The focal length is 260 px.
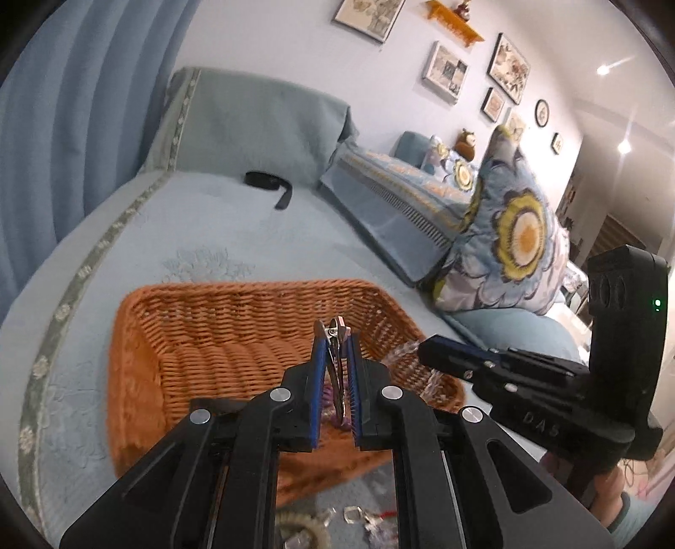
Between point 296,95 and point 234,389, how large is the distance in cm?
108.9

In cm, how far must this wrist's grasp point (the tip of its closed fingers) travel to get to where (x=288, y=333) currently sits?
15.5

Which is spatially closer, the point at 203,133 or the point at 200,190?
the point at 200,190

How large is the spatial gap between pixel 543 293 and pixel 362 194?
2.035 ft

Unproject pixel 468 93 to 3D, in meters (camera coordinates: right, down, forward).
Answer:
(0.854, -1.204, 1.198)

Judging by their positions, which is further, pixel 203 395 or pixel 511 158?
pixel 511 158

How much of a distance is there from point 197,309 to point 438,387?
23.8 cm

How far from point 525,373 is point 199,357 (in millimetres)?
269

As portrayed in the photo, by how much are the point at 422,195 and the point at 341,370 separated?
610 millimetres

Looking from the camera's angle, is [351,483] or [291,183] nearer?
[351,483]

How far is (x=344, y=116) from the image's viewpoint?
1016 mm

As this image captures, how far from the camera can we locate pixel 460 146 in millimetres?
1371

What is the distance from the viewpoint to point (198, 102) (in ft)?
2.374

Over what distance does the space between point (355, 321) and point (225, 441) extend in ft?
0.870

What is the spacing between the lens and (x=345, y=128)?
1.055m

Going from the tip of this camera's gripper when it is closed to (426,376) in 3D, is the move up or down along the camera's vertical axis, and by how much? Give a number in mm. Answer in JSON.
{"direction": "down", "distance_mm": 56}

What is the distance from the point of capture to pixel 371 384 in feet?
0.278

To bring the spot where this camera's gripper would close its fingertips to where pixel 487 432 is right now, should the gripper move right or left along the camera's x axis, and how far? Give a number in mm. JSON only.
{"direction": "right", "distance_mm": 41}

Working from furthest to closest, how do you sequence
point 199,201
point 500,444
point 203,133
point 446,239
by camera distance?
1. point 203,133
2. point 199,201
3. point 446,239
4. point 500,444

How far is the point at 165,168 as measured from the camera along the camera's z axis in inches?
29.82

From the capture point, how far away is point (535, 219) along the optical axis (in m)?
0.388

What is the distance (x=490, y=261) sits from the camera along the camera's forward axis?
41.2cm

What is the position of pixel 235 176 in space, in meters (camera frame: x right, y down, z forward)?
(-0.398, -0.402, 0.901)

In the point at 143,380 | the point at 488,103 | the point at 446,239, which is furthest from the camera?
the point at 488,103

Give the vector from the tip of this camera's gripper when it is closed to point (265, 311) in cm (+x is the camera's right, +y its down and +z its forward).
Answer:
(-7.2, -0.2, 12.6)

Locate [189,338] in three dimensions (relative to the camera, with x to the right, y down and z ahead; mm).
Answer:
(-144, 58, 220)

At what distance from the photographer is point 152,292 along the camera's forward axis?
188 mm
